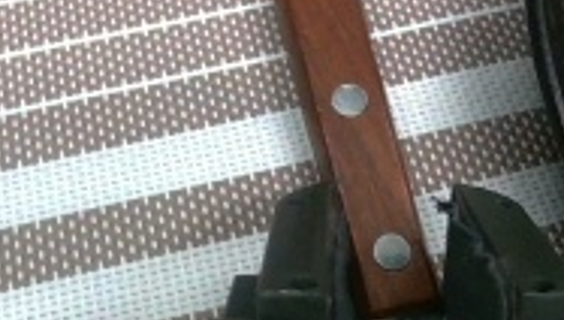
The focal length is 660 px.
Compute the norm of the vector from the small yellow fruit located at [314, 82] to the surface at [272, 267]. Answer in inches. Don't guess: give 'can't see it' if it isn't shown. can't see it
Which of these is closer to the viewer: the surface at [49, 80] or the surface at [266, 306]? the surface at [266, 306]
